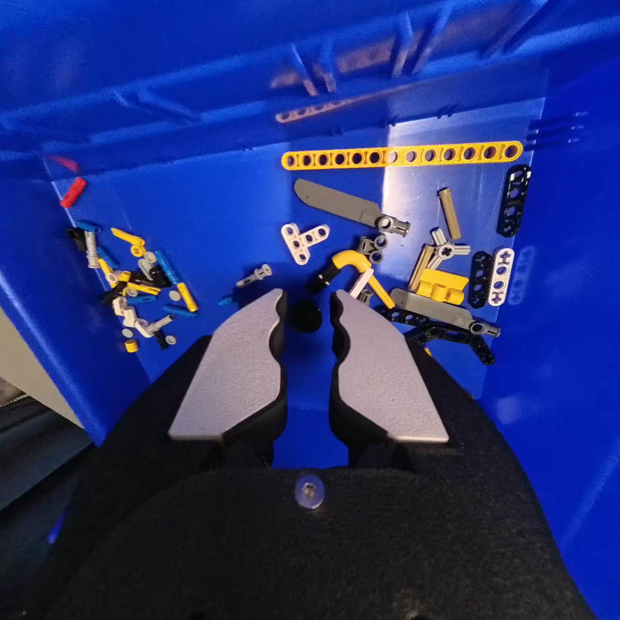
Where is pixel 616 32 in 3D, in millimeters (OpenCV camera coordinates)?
(77, -69, 65)

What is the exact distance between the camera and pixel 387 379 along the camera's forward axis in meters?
0.08

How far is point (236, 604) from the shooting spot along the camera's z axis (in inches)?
1.48

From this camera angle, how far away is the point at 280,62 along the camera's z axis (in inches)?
2.41

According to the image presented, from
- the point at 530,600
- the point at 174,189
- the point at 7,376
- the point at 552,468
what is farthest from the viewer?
the point at 7,376

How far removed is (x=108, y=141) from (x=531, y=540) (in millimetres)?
165

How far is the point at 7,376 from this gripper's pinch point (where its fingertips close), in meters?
0.34

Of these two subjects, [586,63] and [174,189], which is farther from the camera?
[174,189]

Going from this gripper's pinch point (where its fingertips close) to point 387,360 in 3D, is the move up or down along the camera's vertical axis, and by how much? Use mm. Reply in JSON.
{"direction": "down", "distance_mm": 25}

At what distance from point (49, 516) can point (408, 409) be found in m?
0.40

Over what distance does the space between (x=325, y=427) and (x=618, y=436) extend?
0.478 feet

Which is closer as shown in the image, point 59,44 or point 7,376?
point 59,44

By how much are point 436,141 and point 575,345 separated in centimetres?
10.4

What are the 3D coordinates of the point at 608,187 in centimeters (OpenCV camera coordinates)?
(9.7, -4.0, 8.5)

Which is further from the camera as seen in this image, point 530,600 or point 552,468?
point 552,468

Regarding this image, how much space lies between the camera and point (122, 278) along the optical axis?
0.586 feet

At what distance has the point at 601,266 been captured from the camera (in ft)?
0.29

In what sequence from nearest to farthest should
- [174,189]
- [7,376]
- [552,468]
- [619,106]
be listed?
[619,106], [552,468], [174,189], [7,376]

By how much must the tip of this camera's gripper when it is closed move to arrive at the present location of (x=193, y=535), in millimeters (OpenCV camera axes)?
(-19, 47, -101)

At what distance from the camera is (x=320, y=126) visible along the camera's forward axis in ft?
0.36

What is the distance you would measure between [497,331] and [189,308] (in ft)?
0.63

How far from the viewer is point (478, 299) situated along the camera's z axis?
146 millimetres

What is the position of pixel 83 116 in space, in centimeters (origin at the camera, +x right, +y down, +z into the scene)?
(-6.7, -5.8, 7.7)

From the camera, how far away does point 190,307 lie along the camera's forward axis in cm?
17.8

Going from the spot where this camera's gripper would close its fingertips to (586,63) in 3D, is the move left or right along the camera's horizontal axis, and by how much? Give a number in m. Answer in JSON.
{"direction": "right", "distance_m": 0.086}

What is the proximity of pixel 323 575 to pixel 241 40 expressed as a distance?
9.7 cm

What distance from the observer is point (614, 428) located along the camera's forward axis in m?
0.09
